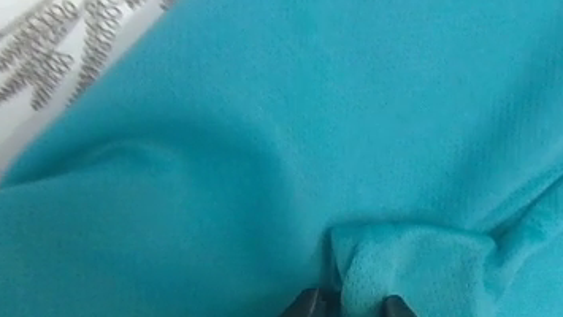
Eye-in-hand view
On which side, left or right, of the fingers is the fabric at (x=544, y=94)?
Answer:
Confirmed: right.
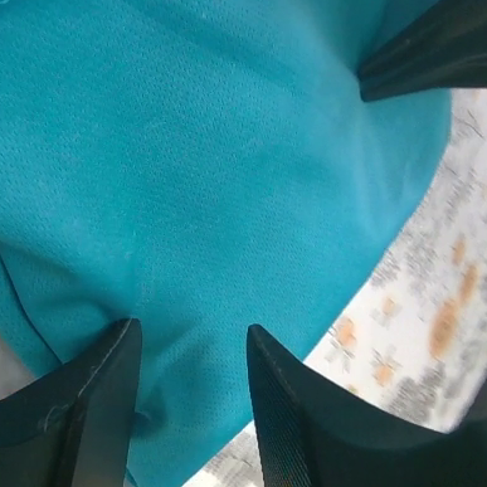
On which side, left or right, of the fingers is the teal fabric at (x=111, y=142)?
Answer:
Confirmed: left.
